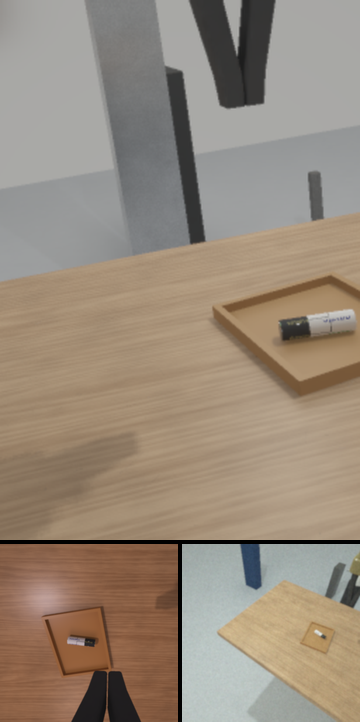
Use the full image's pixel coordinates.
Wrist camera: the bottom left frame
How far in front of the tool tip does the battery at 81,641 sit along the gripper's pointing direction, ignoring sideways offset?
About 15.1 cm along the axis.
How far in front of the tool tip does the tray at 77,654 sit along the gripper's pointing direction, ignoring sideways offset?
About 16.4 cm along the axis.
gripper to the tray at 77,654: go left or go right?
Left, I think.
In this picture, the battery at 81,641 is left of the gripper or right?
Left.
